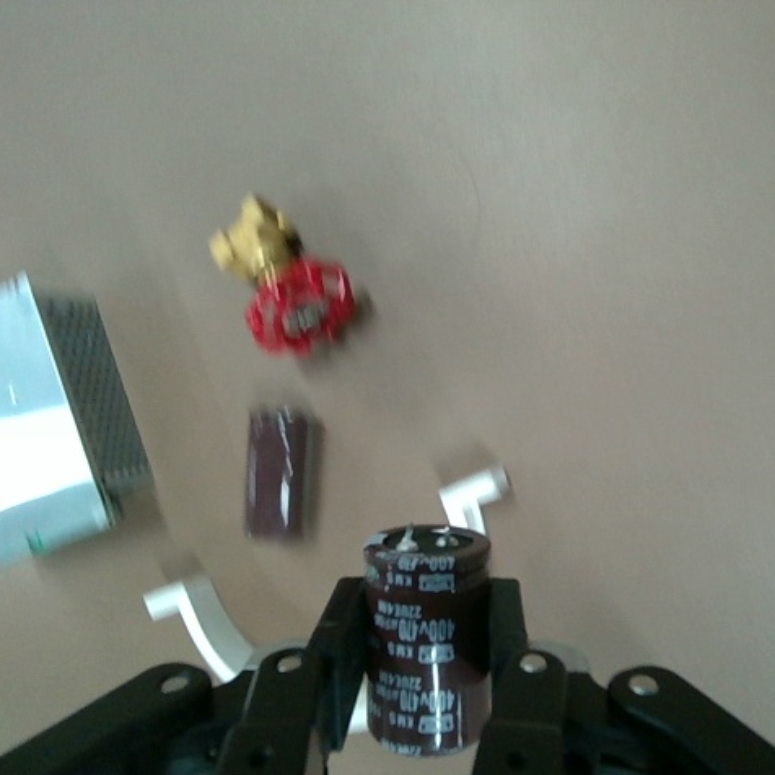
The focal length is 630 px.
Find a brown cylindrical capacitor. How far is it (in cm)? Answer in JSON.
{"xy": [425, 570], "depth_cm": 13.7}
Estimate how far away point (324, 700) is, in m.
0.113
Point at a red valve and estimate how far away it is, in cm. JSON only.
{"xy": [303, 308], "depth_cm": 27.9}
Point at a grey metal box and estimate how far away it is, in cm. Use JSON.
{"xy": [43, 451], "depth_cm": 31.6}
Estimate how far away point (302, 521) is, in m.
0.315
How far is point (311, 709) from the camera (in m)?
0.099
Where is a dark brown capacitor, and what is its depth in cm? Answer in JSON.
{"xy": [282, 440], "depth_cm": 30.3}
